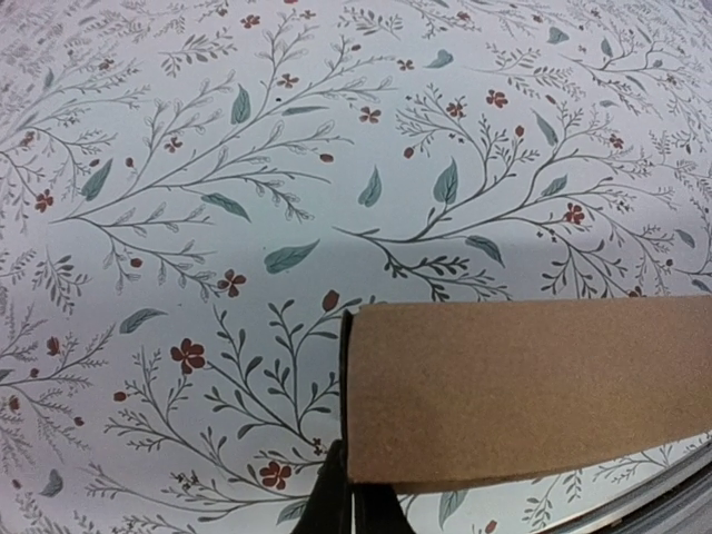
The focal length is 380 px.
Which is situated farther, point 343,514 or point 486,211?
point 486,211

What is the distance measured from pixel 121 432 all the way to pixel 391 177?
21.4 centimetres

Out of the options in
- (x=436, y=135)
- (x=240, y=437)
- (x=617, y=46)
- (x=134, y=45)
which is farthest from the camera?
(x=617, y=46)

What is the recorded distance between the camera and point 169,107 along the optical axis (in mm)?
228

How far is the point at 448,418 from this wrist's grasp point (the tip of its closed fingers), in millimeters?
31

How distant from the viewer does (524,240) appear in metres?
0.21

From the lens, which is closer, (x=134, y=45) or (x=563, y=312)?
(x=563, y=312)

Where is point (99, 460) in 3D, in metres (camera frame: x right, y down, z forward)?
(-0.146, 0.115, 0.165)

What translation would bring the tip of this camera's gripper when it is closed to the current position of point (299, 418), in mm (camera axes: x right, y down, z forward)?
(-27, 27, 86)

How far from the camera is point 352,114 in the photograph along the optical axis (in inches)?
8.98

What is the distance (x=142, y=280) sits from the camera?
195 millimetres

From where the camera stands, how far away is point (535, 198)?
217 mm

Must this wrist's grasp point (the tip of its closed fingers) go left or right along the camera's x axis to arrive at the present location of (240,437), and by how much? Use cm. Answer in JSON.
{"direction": "left", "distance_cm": 5.8}

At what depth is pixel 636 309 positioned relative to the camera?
0.10 m

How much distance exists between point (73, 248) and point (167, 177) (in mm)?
79

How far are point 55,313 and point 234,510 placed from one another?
0.527 ft

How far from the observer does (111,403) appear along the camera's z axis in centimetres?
17.5

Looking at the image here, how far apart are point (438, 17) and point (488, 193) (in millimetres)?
164

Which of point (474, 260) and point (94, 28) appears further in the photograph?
point (94, 28)

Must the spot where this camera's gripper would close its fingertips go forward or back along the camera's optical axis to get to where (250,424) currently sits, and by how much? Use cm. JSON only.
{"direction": "forward", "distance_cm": 8.4}

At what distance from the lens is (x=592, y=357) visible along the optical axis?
9.1 centimetres

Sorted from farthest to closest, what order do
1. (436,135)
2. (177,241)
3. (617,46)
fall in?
1. (617,46)
2. (436,135)
3. (177,241)

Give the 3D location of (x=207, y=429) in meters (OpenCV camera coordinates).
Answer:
(-0.076, 0.088, 0.175)

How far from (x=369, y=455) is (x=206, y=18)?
1.076 feet

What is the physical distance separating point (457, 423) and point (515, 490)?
14.5 centimetres

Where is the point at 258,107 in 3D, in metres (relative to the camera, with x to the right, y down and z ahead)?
(-0.061, -0.100, 0.228)

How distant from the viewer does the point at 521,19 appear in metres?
0.27
